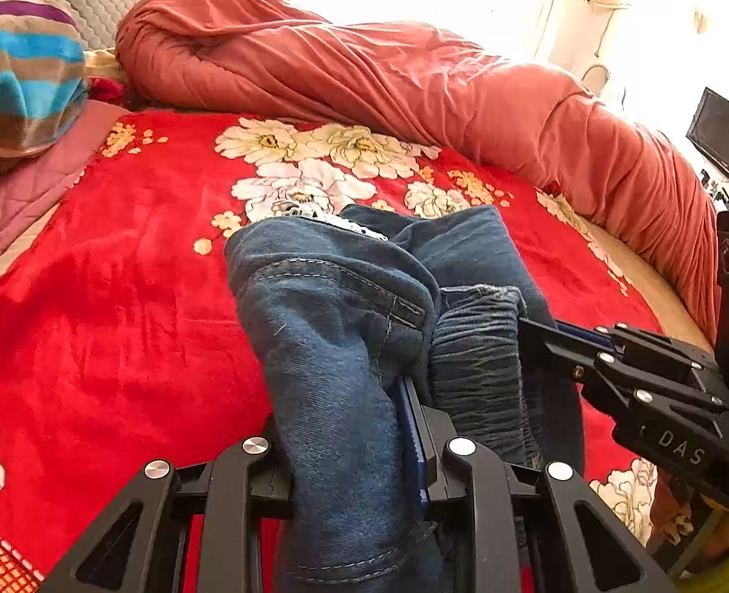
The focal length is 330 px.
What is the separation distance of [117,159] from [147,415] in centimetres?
37.1

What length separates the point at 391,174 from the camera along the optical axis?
1.418ft

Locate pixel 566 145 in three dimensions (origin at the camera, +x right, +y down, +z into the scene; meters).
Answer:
(0.443, -0.334, 0.565)

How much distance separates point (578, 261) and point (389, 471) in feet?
1.585

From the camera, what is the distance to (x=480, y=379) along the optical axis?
4.42 inches

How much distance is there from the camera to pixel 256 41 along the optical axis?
0.445 m

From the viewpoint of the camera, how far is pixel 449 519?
65 mm

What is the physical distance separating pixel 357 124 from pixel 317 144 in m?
0.128

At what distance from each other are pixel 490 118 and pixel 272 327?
601 millimetres

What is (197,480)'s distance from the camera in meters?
0.066

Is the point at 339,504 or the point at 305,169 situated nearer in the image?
the point at 339,504

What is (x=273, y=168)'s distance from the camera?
0.372 m

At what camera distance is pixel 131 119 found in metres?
0.369

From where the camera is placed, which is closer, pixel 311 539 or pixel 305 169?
pixel 311 539

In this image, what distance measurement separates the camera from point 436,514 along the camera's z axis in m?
0.065

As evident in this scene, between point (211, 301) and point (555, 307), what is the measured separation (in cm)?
35.1

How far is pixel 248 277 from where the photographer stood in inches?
4.37

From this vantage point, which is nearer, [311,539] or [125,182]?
[311,539]

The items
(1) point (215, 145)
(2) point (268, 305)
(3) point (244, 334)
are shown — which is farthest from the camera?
(1) point (215, 145)

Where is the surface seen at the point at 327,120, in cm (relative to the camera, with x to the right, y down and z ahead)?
(-6.4, -31.0, 51.7)

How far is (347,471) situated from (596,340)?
128 millimetres

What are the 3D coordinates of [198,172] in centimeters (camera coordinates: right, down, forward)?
(-19.5, -14.8, 33.3)

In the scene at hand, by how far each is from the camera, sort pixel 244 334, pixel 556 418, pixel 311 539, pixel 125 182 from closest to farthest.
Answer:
pixel 311 539 < pixel 556 418 < pixel 244 334 < pixel 125 182
